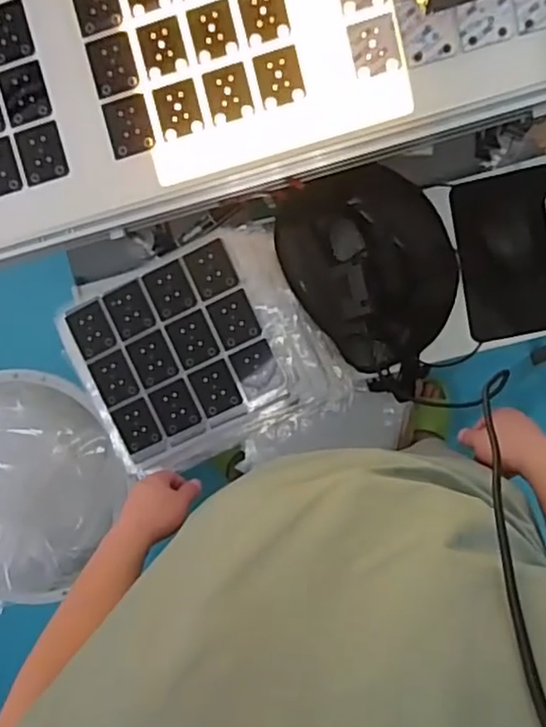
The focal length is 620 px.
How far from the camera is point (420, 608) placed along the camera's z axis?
11.60 inches

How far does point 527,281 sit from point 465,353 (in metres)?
0.14

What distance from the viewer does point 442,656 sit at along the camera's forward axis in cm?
26.0

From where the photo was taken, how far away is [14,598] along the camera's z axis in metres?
1.13

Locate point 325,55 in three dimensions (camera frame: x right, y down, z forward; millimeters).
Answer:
(59, -340, 761)

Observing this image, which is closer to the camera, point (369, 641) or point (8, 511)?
point (369, 641)

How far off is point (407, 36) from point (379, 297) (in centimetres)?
30.5

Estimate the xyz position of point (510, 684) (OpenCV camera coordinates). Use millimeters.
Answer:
(99, 134, 243)

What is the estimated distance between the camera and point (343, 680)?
262 mm

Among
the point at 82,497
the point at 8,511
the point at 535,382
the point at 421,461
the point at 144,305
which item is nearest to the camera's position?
the point at 421,461

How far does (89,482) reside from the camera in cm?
117.4

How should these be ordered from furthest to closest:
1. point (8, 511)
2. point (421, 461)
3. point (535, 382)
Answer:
point (535, 382) → point (8, 511) → point (421, 461)

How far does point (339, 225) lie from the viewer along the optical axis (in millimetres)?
886

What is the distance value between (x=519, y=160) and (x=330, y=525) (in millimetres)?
693

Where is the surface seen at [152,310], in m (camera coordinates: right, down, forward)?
(-0.159, -0.063, 0.840)

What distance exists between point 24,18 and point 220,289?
1.257 ft

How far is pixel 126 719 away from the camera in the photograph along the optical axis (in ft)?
0.87

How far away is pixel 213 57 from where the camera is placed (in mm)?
774

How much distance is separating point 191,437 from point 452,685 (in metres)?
0.62

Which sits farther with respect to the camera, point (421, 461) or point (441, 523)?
point (421, 461)

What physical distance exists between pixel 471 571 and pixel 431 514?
69 millimetres

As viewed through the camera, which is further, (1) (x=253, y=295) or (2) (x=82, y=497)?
(2) (x=82, y=497)

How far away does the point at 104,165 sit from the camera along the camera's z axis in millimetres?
789
